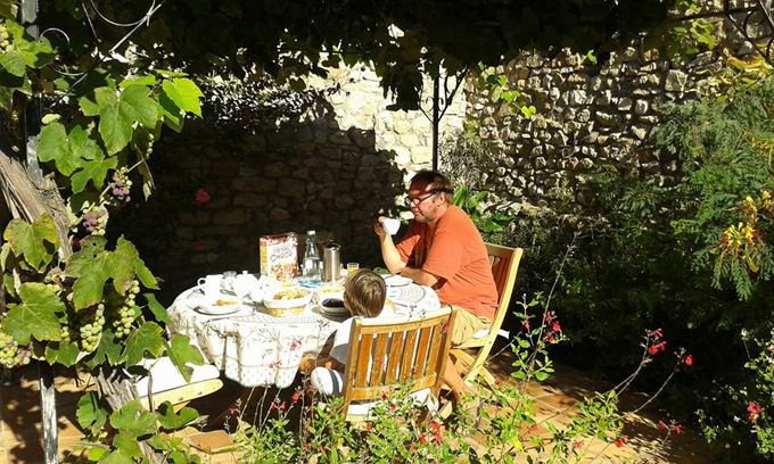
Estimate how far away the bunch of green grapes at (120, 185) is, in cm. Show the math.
Edges: (122, 168), (119, 205)
Actual size: about 10.1 cm
Apparent size = sqrt((122 - 119)^2 + (205 - 168)^2) = 37 px
Focal length: about 660 px
Distance = focal length * actual size / apparent size = 660 * 10.1 / 37 = 180.2 cm
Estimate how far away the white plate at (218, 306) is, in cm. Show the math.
Edges: (194, 307), (242, 303)
Actual size: about 22.0 cm
Apparent size = sqrt((242 - 194)^2 + (307 - 303)^2) = 48 px
Distance = focal length * actual size / apparent size = 660 * 22.0 / 48 = 302.5 cm
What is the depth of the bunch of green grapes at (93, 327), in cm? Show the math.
Edges: (98, 303), (86, 354)
Actual size: about 13.7 cm
Apparent size = sqrt((98 - 86)^2 + (354 - 303)^2) = 52 px
Distance = focal length * actual size / apparent size = 660 * 13.7 / 52 = 173.9 cm
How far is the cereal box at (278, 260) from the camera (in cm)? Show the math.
Edges: (285, 233), (285, 282)
Actual size: about 26.4 cm
Apparent size = 282 - 233 = 49 px
Distance = focal length * actual size / apparent size = 660 * 26.4 / 49 = 355.6 cm
